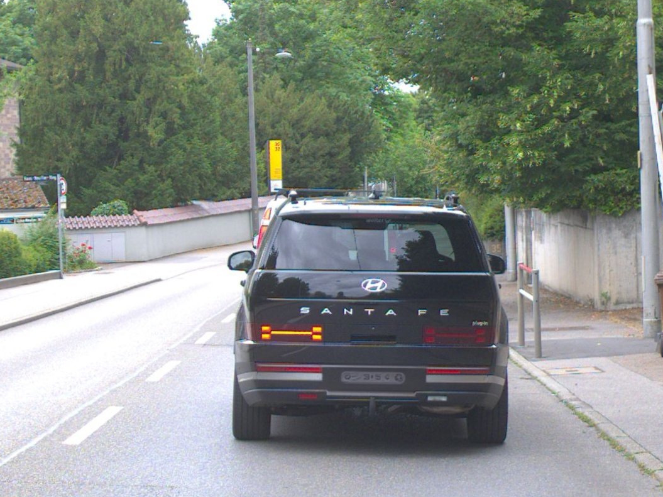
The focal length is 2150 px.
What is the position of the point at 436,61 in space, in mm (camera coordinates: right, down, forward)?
(1779, -3155, 36540)

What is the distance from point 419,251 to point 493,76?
2224cm

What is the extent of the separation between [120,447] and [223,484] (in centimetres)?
208

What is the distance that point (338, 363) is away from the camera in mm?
13711

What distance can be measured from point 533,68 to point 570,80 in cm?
310

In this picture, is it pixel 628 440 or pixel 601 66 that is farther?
pixel 601 66

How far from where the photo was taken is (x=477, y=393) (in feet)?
45.4

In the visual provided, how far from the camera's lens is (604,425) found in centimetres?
1670

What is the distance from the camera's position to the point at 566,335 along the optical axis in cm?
2817

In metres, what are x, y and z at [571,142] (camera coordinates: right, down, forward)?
(3.62, -1.59, 32.51)

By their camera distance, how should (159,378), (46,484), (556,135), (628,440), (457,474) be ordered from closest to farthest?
(46,484)
(457,474)
(628,440)
(159,378)
(556,135)

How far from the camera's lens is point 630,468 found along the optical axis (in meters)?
14.0

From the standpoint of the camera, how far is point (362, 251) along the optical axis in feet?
51.6

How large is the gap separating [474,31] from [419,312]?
19.9 meters

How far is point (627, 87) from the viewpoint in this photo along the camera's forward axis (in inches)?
1278

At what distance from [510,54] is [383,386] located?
20.0 m

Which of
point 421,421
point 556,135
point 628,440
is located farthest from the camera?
point 556,135

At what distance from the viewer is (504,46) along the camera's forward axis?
32790 mm

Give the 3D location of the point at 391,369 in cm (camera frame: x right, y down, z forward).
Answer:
(38, 77, 1378)

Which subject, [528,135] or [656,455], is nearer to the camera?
[656,455]

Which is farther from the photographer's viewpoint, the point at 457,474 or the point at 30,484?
the point at 457,474

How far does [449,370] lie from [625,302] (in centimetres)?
1956

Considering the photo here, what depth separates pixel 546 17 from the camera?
3259 cm
